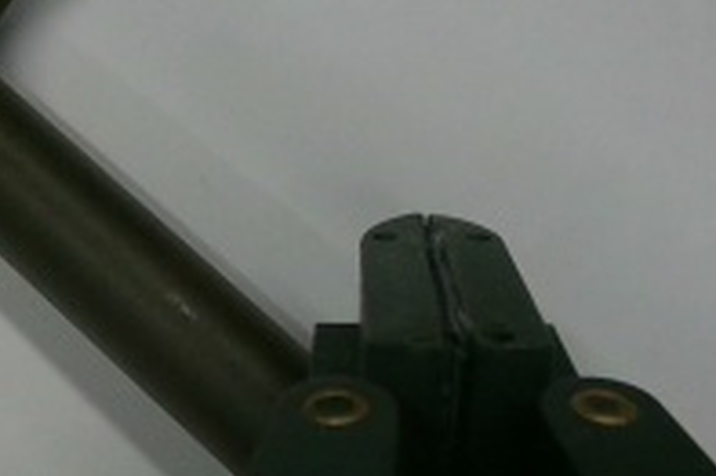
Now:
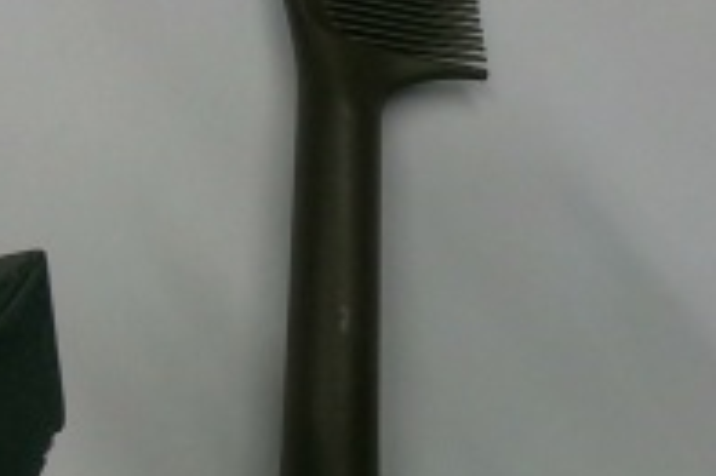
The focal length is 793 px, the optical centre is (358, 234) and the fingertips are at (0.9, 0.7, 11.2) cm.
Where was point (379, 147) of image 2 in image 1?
[26, 103]
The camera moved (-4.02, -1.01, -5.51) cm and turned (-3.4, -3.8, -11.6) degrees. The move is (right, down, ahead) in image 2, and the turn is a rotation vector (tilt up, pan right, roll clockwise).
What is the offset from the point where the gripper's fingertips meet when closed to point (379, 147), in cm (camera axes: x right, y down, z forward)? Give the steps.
In image 1: (26, 103)
Lens distortion: small
With the camera's turn undone = (26, 103) rotated by (3.4, 3.8, 11.6) degrees = (119, 0)
Parallax in x = 119 − 379 = -260 px
Pixels from centre = 119 − 358 = -239 px
Depth = (focal length × move right − pixels from centre × move ahead) ÷ parallax = (793 × (-4.02) − (-239) × (-5.51)) ÷ (-260) = (-3187.86 − 1316.89) ÷ (-260) = -4504.75 ÷ (-260) = 17.3 cm
Right of the camera = (x − centre x) × depth ÷ focal length = (379 − 358) × 17.3 ÷ 793 = 0.5 cm
Down from the camera = (y − centre y) × depth ÷ focal length = (147 − 234) × 17.3 ÷ 793 = -1.9 cm
Offset = (right, down, depth) − fingertips = (0.5, -1.9, 17.3) − (0.9, 0.7, 11.2) = (-0.4, -2.6, 6.1) cm
Would closing now pinch that exact spot? no
